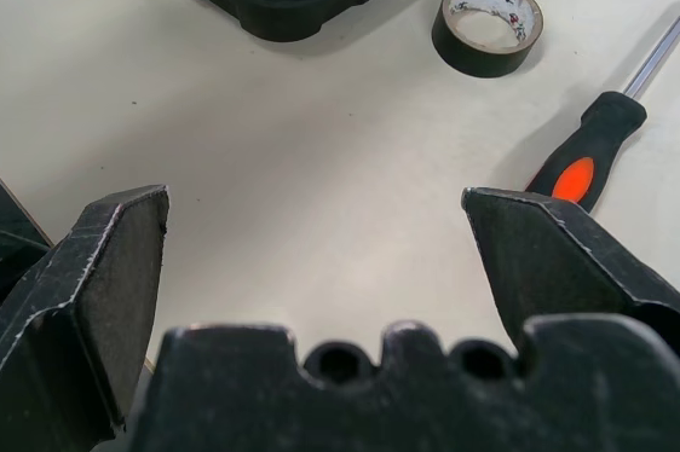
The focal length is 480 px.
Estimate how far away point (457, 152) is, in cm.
21.4
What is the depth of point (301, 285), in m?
0.186
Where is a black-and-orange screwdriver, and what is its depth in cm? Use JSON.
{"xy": [576, 172], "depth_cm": 20.4}
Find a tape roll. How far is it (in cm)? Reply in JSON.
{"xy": [488, 56], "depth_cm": 22.5}
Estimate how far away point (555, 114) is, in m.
0.221
